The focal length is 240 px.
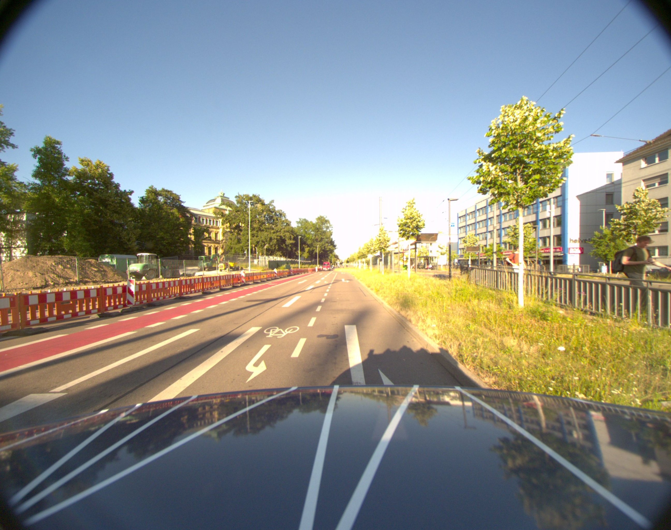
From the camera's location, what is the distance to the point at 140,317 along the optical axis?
8.71m

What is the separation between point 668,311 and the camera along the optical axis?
4.14 m

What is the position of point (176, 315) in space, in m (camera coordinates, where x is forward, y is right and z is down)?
(8.82, -5.99, 1.80)

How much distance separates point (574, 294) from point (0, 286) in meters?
24.5

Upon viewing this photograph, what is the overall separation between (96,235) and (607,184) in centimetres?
8174

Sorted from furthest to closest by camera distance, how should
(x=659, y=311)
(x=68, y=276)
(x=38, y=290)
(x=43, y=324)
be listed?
(x=68, y=276) → (x=38, y=290) → (x=43, y=324) → (x=659, y=311)

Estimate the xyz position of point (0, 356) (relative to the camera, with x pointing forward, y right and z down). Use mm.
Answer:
(4991, -7114, 1883)

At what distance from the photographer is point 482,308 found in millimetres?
6797

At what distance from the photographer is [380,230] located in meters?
25.6

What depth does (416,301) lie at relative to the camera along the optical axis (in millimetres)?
8640

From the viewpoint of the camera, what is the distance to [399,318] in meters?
6.51

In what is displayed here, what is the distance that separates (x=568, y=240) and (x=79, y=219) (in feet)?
236

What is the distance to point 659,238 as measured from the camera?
2733 centimetres

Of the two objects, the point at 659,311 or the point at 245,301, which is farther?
the point at 245,301

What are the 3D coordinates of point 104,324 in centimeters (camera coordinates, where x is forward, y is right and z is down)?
(785, -775, 188)

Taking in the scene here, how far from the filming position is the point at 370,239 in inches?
1401

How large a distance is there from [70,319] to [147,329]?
9.83 feet

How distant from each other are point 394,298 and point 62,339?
33.2ft

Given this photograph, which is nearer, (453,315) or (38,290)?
(453,315)

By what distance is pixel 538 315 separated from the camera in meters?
5.47

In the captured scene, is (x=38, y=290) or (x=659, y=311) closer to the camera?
(x=659, y=311)

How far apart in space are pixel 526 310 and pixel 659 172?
1612 inches

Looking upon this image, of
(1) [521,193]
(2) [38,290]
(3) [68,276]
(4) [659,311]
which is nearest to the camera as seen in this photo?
(4) [659,311]
